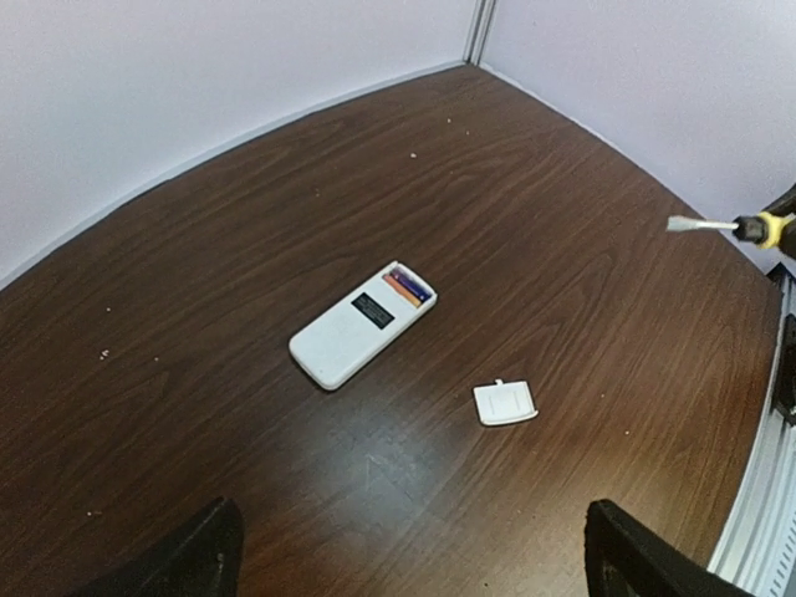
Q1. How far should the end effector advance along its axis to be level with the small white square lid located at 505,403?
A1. About 0.214 m, forward only.

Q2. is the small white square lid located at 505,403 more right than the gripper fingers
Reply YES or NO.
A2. YES

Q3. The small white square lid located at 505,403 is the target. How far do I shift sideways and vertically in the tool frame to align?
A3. Move the gripper 0.077 m right and 0.123 m down.

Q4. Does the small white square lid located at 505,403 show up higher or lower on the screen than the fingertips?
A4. In the picture, the small white square lid located at 505,403 appears higher than the fingertips.

